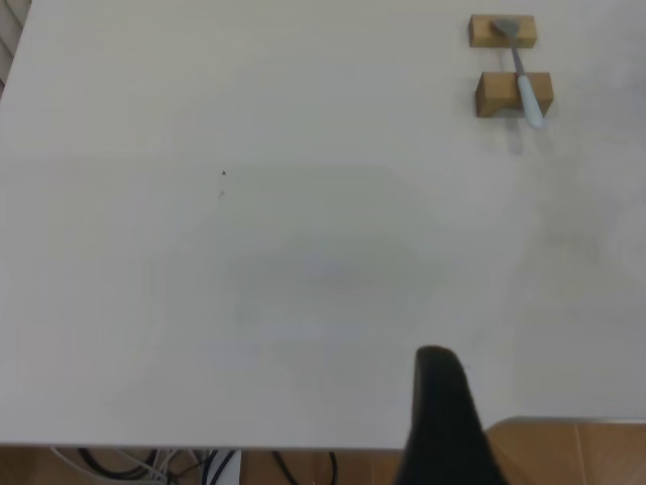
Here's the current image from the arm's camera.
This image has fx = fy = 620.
Query: Where along the depth axis is the spoon seen at (524,87), counting from the camera (metres)?
Result: About 0.526 m from the camera.
Query: Need depth of the wooden floor seen at (575,455) from the camera. Report lengths in metres.
Result: Close to 1.011 m.
Query: Give me the range from the camera to the point at (176,213). Report lengths in metres.
Result: Looks like 0.519 m.
Query: Tell me how far into the scene the point at (515,338) sits, measured from the camera. Report lengths in metres.
Result: The point at (515,338) sits about 0.473 m away.
